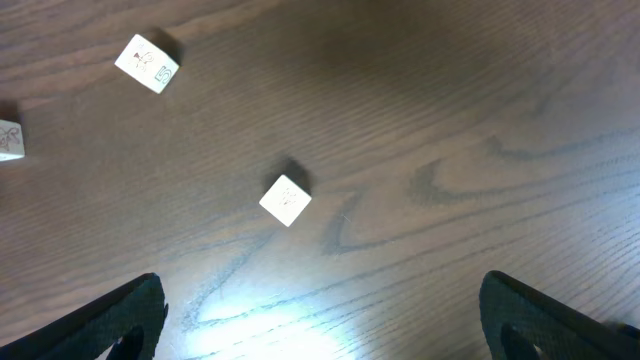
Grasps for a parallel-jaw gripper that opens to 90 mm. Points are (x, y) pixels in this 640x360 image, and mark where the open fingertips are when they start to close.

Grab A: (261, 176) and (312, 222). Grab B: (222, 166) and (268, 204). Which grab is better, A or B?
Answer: A

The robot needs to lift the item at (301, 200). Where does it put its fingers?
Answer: [[264, 179], [309, 219]]

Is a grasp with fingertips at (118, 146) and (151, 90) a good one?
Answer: No

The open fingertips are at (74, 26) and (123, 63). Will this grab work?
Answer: No

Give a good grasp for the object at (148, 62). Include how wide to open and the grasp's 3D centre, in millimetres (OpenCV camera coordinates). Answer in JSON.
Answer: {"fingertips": [[126, 106], [179, 32]], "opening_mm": 78, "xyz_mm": [-141, -94, 277]}

